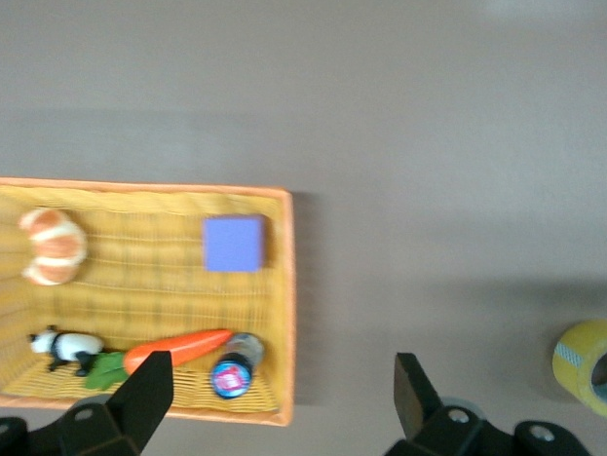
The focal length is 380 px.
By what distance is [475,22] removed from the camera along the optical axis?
462 millimetres

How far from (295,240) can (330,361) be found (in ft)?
0.56

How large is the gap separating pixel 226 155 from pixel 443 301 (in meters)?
0.34

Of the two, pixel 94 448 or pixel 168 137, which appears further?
pixel 168 137

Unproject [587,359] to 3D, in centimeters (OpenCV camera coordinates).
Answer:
(34.2, 15.8, 44.6)

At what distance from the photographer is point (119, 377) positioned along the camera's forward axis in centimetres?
48.6

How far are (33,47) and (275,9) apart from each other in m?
0.32

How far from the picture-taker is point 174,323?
19.95 inches

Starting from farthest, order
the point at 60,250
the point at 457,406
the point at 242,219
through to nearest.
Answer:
the point at 60,250
the point at 242,219
the point at 457,406

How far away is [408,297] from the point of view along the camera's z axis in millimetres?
497

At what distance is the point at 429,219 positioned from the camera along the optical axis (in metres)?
0.49

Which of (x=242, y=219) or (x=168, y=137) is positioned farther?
(x=168, y=137)

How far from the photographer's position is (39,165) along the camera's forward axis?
505 mm

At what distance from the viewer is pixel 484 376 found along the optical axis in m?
0.50

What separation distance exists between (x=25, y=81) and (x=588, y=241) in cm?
76.1

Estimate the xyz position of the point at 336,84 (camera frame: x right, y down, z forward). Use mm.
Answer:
(42, -181, 477)

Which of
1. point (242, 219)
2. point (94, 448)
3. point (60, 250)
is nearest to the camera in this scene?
point (94, 448)

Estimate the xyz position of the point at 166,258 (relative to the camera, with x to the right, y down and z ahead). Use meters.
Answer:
(-0.182, 0.041, 0.500)

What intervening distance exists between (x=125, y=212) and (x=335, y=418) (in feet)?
1.31

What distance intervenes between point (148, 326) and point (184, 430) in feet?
0.52

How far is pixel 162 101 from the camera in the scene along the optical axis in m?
0.49

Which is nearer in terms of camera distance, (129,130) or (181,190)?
(181,190)

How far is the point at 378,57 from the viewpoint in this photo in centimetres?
47.2
